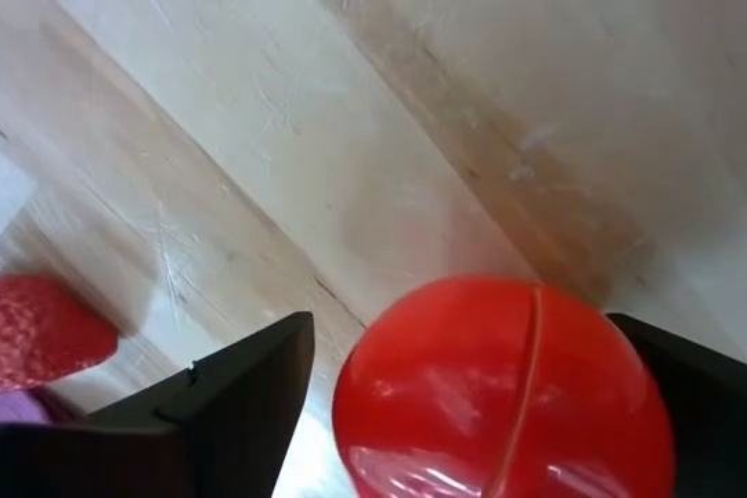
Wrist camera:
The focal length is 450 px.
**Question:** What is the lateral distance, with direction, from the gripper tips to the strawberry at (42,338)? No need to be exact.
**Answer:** I'd say 11 cm to the left.

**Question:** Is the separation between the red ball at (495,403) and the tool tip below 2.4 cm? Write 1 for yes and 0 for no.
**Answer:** 0

